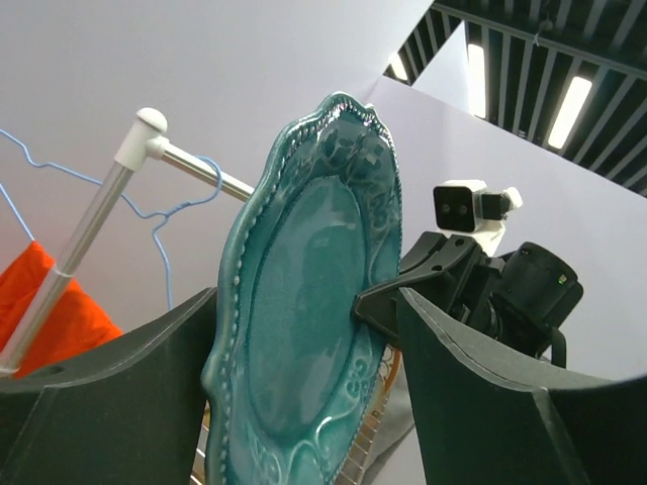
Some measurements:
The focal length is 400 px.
The arm's lateral step to align the jaws with the orange cloth at column 77, row 327 is 28.2 cm left.
For the fingertips to be even with the teal plate at column 315, row 237, the arm must advance 5.0 cm.
The gripper's remaining advance to be level with the orange cloth at column 77, row 327 is 13.9 cm.
